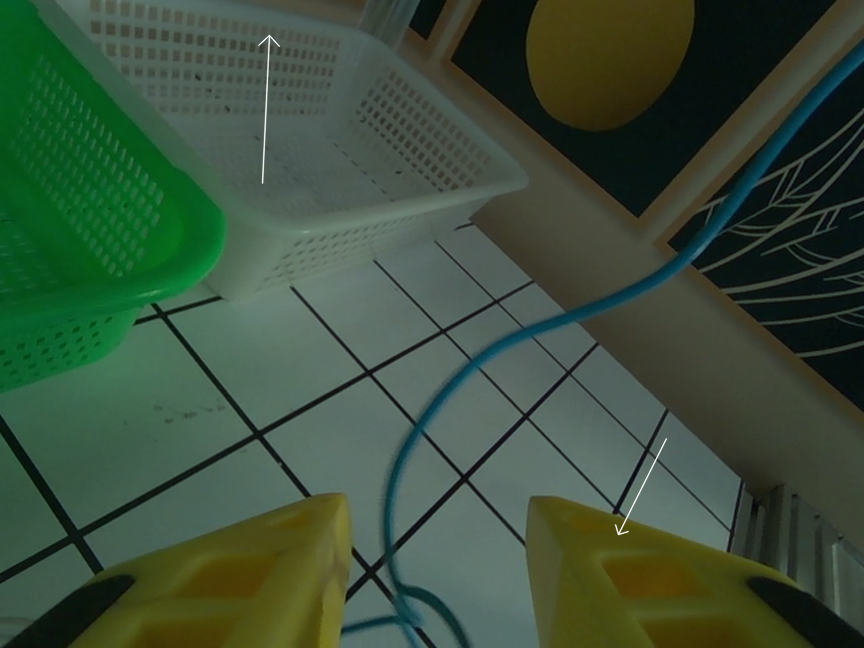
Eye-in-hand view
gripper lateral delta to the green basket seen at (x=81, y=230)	Left: 21.2 cm.
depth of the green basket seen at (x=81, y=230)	31.9 cm.
